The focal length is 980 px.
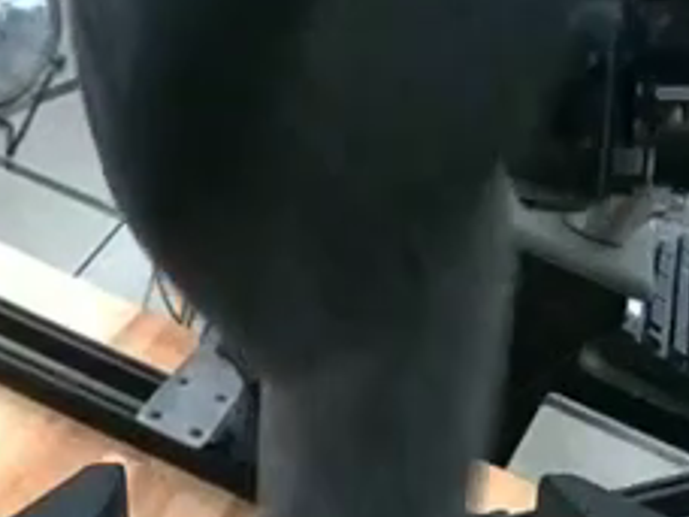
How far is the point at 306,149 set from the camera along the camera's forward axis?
0.17 m

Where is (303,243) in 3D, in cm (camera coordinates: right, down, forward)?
(-0.8, -0.2, 17.7)

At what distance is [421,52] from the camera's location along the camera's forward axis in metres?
0.16

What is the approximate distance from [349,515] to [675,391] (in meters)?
0.83

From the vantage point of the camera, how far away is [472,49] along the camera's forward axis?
0.529 ft

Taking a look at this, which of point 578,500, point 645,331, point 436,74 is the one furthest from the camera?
point 645,331

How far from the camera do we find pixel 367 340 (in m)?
0.18

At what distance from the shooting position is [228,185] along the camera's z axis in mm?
177

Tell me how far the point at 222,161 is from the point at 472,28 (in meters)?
0.05

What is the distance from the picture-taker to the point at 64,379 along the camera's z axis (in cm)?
67.5

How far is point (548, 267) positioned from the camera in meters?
0.94

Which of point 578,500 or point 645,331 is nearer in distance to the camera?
point 578,500

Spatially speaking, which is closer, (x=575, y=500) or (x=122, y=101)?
(x=575, y=500)

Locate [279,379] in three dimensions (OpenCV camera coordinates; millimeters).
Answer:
(-13, 24, 192)

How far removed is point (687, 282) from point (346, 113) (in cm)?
105.2

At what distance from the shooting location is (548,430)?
0.96 metres

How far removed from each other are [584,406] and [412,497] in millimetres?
837

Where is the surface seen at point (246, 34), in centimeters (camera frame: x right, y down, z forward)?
(-1.7, -3.7, 16.6)

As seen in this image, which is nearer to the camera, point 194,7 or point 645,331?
point 194,7

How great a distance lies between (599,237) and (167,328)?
451 millimetres

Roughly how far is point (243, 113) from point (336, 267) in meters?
0.03

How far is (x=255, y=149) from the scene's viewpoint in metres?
0.17

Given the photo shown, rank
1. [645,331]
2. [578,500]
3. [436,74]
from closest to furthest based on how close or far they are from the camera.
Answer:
1. [578,500]
2. [436,74]
3. [645,331]
